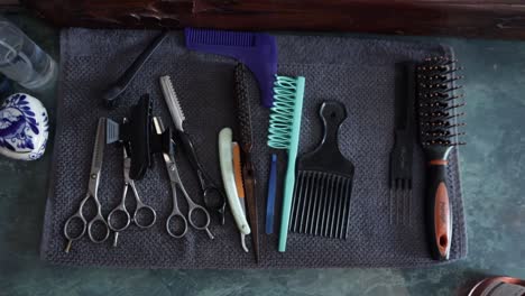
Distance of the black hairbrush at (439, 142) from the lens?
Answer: 93.4 centimeters
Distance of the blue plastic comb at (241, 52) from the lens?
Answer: 95.3 centimeters
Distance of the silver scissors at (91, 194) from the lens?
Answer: 91.1 centimeters
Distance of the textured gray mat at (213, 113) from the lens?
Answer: 94.5 centimeters
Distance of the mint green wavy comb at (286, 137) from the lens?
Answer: 93.7 centimeters
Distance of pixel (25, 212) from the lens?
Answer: 93.7 centimeters
